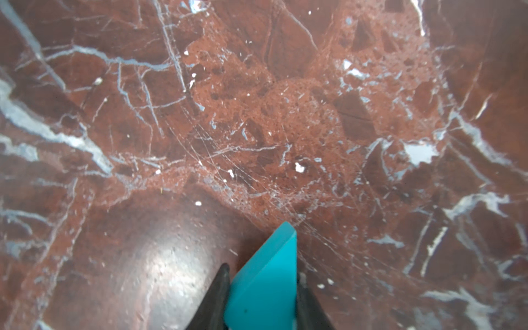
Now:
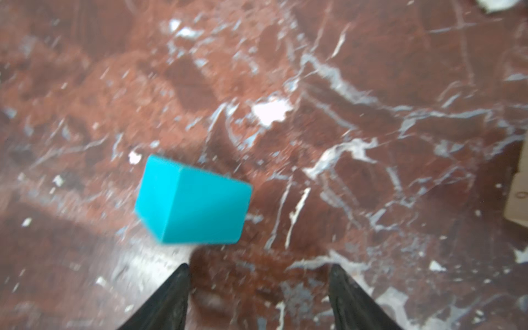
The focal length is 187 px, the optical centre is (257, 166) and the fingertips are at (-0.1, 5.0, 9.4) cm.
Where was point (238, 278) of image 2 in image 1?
[376, 295]
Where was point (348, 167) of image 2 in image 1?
[482, 216]
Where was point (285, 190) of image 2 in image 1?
[425, 224]
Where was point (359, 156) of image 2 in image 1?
[492, 208]
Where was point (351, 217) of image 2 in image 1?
[482, 261]
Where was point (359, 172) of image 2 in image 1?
[491, 222]
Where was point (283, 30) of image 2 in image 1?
[436, 88]
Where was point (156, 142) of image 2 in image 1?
[320, 158]
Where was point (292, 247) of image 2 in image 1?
[427, 277]
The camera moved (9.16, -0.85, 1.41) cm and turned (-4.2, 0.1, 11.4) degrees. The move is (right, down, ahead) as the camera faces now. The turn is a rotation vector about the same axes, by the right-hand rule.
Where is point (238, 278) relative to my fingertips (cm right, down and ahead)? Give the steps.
In image 1: (376, 295)
Lens distortion: small
Without the rotation = (376, 295) rotated by (4.2, -0.1, -11.4) degrees = (392, 251)
Shift in x = 392 - 238 = 154 px
Pixels from centre = 392 - 257 = 135 px
Depth = (focal length * move right - pixels from centre * move ahead) / shift = (187 * 9.16 - 135 * 1.41) / 154 = (1712.92 - 190.35) / 154 = 1522.57 / 154 = 9.9 cm
Right of the camera: about -1.0 cm
Down from the camera: about 5.6 cm
From the fingertips = (right, down, depth) - fingertips = (-1.0, 5.6, 9.9) - (-0.1, 5.0, 9.4) = (-0.9, 0.6, 0.5) cm
Between the fingers? yes
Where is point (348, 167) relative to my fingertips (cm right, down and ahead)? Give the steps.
In image 1: (482, 216)
Lens distortion: small
Without the rotation = (482, 216) rotated by (4.2, -0.1, -11.4) degrees = (483, 157)
Shift in x = 483 - 348 = 135 px
Pixels from centre = 483 - 257 = 226 px
Depth = (focal length * move right - pixels from centre * move ahead) / shift = (187 * 9.16 - 226 * 1.41) / 135 = (1712.92 - 318.66) / 135 = 1394.26 / 135 = 10.3 cm
Right of the camera = (x - centre x) * depth / focal length = (348 - 257) * 10.3 / 187 = 5.0 cm
Down from the camera = (y - centre y) * depth / focal length = (167 - 166) * 10.3 / 187 = 0.1 cm
From the fingertips = (right, down, depth) - fingertips = (5.0, 0.1, 10.3) - (-0.1, 5.0, 9.4) = (5.1, -4.9, 0.9) cm
Between the fingers? no
